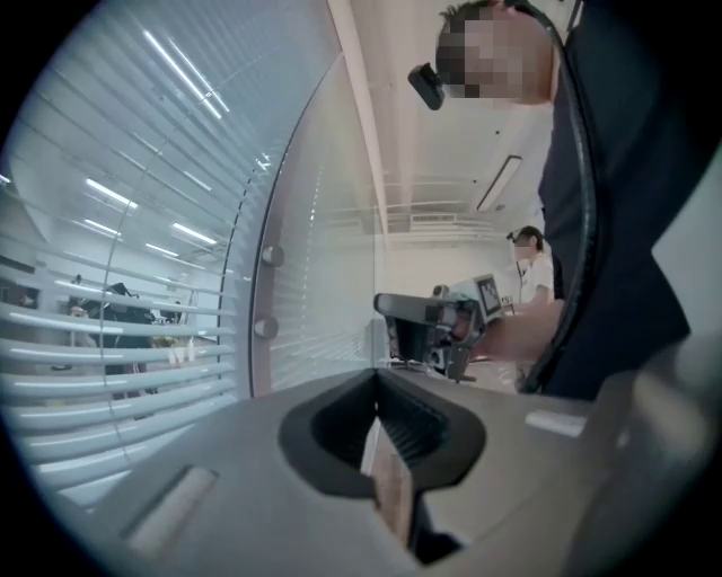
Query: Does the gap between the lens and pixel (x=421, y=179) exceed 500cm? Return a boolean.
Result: false
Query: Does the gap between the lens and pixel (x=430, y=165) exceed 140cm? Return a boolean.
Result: true
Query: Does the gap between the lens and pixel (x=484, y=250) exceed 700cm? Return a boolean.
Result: false
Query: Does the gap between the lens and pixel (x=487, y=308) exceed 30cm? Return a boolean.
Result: false
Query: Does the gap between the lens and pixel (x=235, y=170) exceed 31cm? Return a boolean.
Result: false
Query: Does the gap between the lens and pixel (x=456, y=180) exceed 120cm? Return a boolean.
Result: true
